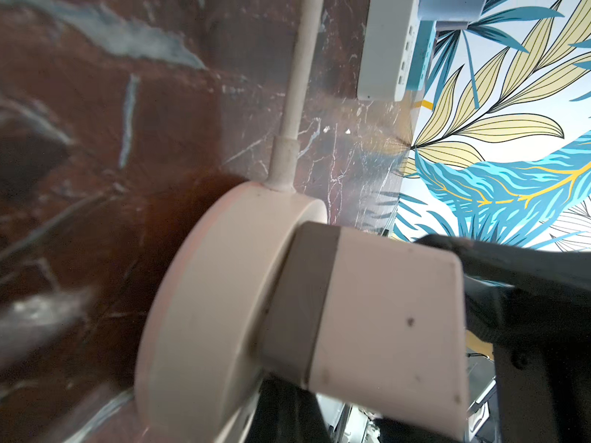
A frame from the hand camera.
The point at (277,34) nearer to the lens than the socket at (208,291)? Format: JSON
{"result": false}

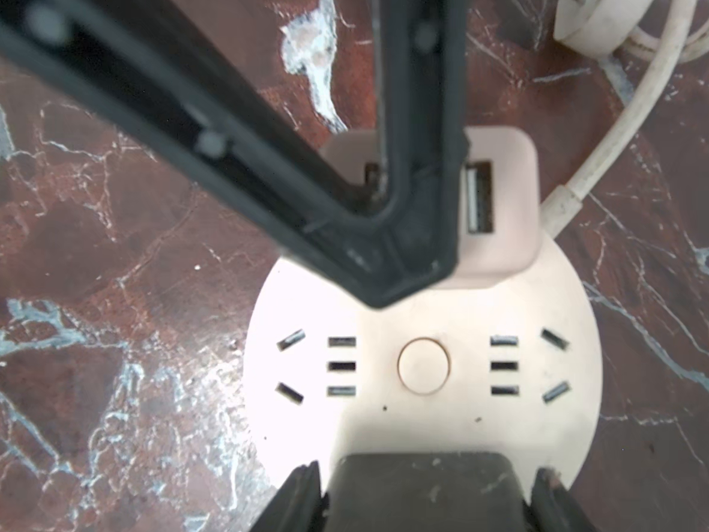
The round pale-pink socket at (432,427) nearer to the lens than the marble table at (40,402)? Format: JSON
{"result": true}

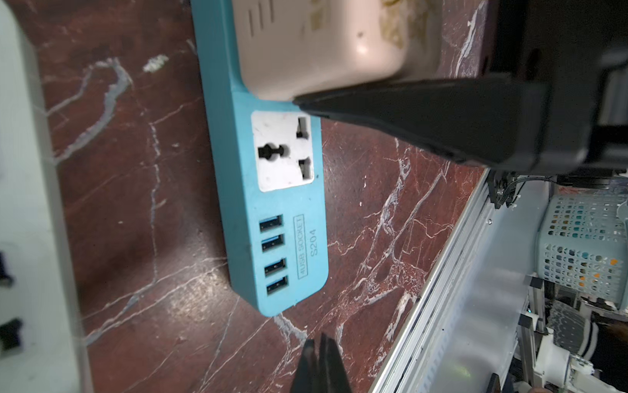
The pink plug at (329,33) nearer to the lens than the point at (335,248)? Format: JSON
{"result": true}

